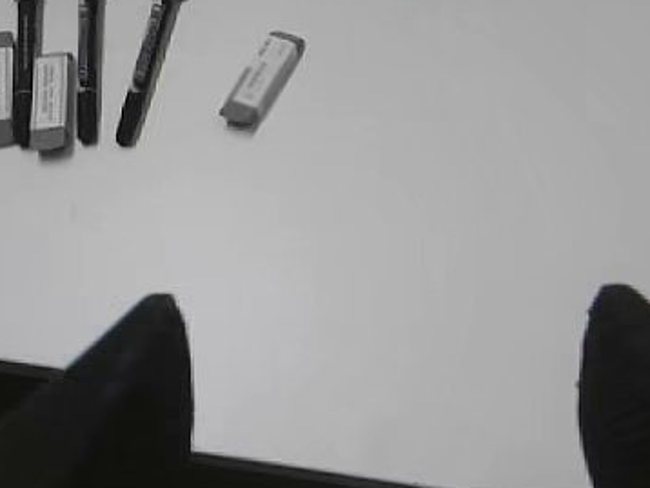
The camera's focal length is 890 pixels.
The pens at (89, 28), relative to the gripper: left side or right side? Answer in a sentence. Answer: To reach the pens at (89, 28), the hand has to go left.
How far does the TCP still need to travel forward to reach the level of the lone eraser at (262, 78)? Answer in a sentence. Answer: Looking down the gripper's axis, the fingertips are behind the lone eraser at (262, 78) by 303 millimetres.
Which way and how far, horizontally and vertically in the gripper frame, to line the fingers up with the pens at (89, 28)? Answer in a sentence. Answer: To center the pens at (89, 28) on the tool axis, the gripper moves 143 millimetres to the left and 43 millimetres down.
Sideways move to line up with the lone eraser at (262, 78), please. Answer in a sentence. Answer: Relative to the jaws, the side-to-side position of the lone eraser at (262, 78) is 56 millimetres to the left.
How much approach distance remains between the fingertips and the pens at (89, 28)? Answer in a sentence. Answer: Measured along the approach axis, the fingertips are short of the pens at (89, 28) by 336 millimetres.
